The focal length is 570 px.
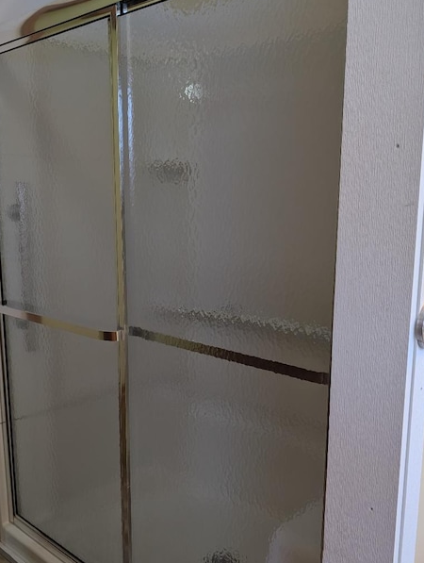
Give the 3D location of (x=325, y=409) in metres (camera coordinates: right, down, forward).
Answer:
(0.23, 0.26, 1.16)

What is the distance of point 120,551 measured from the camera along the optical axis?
1706 millimetres

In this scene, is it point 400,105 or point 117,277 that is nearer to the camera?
point 400,105

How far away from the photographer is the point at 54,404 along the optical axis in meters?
1.91

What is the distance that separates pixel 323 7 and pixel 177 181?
0.50 metres

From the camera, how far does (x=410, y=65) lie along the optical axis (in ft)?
2.80

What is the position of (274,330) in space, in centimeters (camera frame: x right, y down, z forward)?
(14, 11, 123)

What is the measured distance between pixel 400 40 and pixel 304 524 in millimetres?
958

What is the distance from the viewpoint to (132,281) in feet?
5.08

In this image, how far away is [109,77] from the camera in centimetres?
153

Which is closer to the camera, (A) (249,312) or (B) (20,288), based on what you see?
(A) (249,312)

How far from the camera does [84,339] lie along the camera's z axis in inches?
68.4

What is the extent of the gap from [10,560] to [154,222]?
4.83ft

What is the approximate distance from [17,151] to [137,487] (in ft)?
3.82

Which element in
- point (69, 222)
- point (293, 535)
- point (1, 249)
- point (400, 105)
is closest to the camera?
point (400, 105)

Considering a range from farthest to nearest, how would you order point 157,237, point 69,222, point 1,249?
1. point 1,249
2. point 69,222
3. point 157,237

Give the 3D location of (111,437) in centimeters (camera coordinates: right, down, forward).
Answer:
(-30, 47, 168)

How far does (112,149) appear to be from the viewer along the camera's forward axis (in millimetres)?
1544

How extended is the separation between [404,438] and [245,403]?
1.54ft

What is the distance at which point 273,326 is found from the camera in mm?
1235

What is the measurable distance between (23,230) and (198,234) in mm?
844

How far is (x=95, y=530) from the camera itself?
180 centimetres

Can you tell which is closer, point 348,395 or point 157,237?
point 348,395
